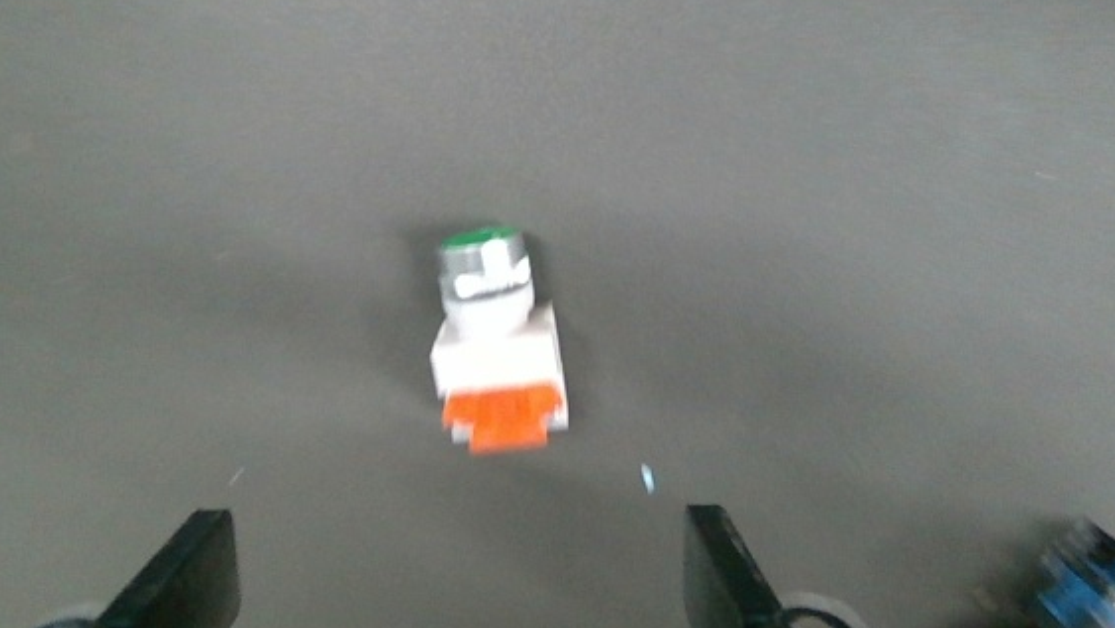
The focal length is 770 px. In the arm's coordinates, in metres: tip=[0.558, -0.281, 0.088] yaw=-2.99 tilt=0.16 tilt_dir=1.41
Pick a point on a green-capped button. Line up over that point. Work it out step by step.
Green-capped button: at (500, 339)
Going straight down, the gripper lands at: (488, 416)
Gap right in the image ≈ 0.004 m
Gap up in the image ≈ 0.024 m
Image right, in the arm's axes = (cos(yaw), sin(yaw)) = (cos(-2.99), sin(-2.99)) = (-0.989, -0.151)
Image up, in the arm's axes = (-sin(yaw), cos(yaw)) = (0.151, -0.989)
Move = gap right · image right + gap up · image up = 0.004 · (-0.989, -0.151) + 0.024 · (0.151, -0.989) = (0.000, -0.024) m
Goal = tip + move = (0.558, -0.281) + (0.000, -0.024) = (0.558, -0.305) m
Length of the move = √(0.000² + (-0.024)²) = 0.024 m
Lined up before the move (within 0.02 m)? 0.024 ≥ 0.02, so no
